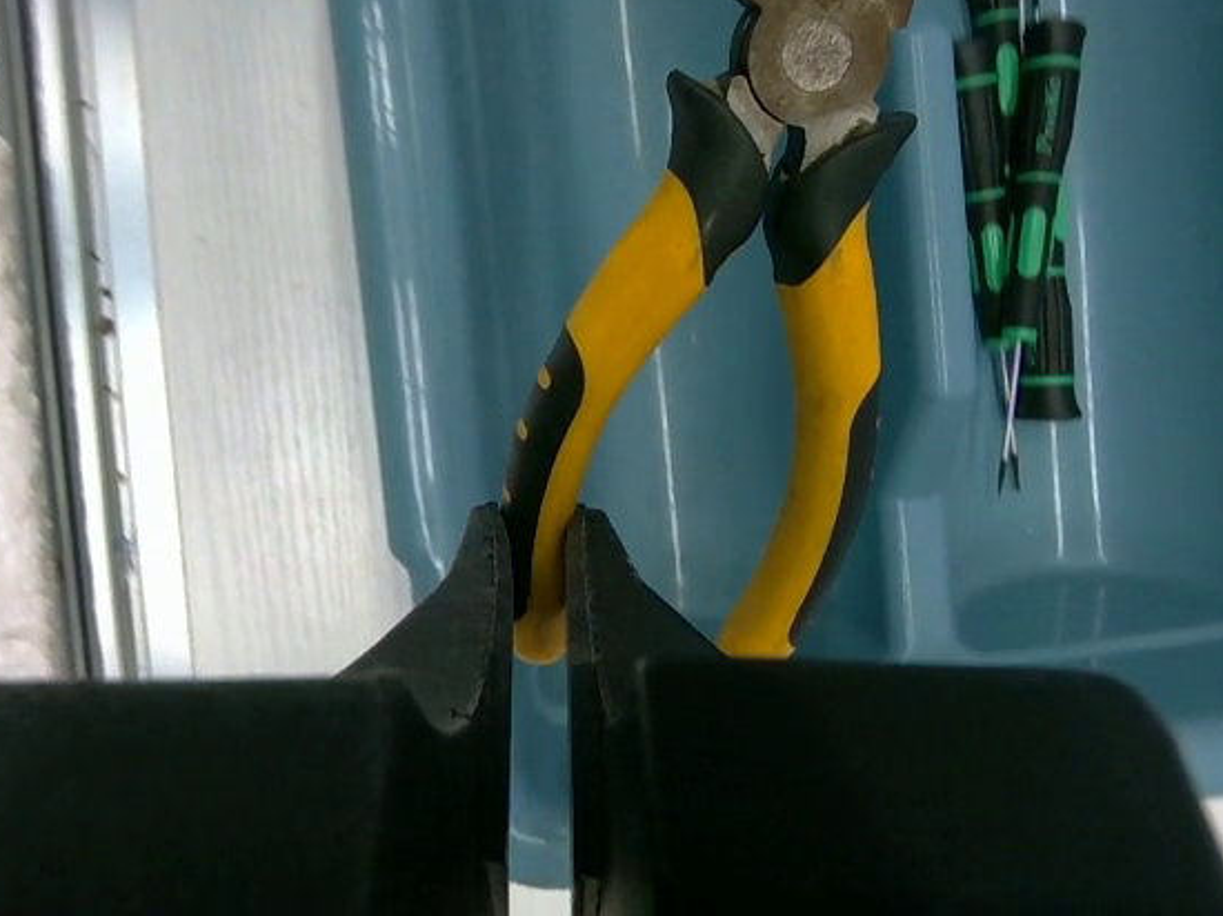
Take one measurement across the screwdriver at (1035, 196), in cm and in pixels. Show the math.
Actual size ≈ 11.3 cm
Opposite edges: (1013, 389), (1056, 18)
Size in pixels = sqrt((1056 - 1013)^2 + (389 - 18)^2) = 373 px
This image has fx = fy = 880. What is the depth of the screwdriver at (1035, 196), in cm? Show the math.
Depth = focal length * actual size / size in pixels = 880 * 11.3 / 373 = 26.7 cm
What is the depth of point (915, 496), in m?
0.239
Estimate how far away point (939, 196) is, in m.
0.214
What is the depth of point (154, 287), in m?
0.276
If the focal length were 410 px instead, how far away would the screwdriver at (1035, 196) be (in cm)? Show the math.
Depth = focal length * actual size / size in pixels = 410 * 11.3 / 373 = 12.4 cm
